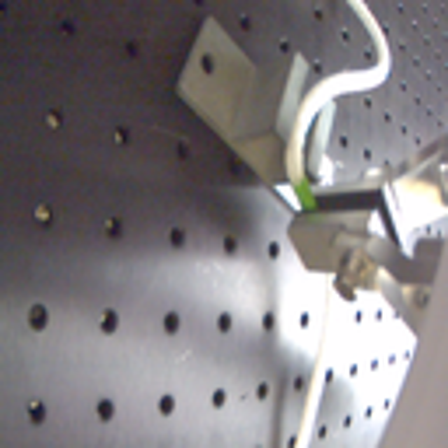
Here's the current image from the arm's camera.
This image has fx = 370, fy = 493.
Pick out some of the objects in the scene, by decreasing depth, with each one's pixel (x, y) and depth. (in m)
white cable: [316, 386]; 0.172 m
metal bracket: [250, 106]; 0.142 m
perforated metal panel: [155, 292]; 0.131 m

